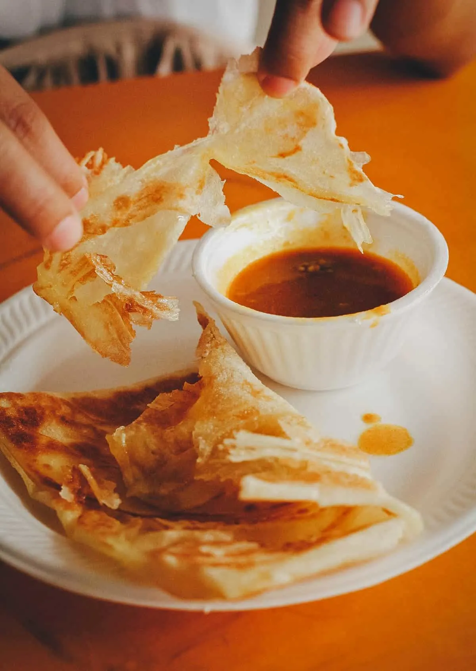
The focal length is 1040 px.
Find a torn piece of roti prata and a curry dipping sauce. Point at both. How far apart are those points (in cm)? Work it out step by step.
Torn piece of roti prata: pixel (239, 446), depth ≈ 28.9 cm
Curry dipping sauce: pixel (319, 283), depth ≈ 36.7 cm
Offset across the image ≈ 5.7 cm
Depth offset = 36.7 - 28.9 = 7.8 cm
Distance = √(offset across the image² + depth offset²) = √(5.7² + 7.8²) = 9.7 cm
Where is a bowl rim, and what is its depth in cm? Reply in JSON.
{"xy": [337, 319], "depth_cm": 32.7}
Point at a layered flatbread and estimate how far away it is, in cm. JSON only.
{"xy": [197, 188], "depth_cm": 32.3}
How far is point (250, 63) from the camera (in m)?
0.321
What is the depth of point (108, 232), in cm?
32.4
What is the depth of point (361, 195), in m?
0.328
